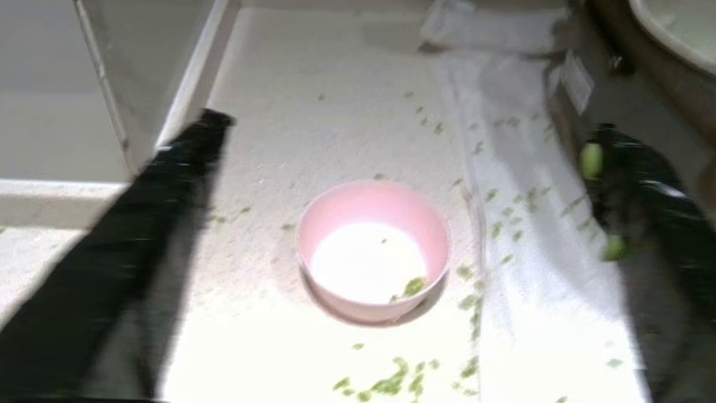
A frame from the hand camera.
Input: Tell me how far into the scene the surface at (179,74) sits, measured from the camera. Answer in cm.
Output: 54.4 centimeters
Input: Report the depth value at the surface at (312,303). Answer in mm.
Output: 431 millimeters
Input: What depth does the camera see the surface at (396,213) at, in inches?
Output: 18.7 inches
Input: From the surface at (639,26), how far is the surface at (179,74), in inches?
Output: 16.8 inches
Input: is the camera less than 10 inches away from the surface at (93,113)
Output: no
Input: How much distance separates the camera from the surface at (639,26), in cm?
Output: 42.2 centimeters
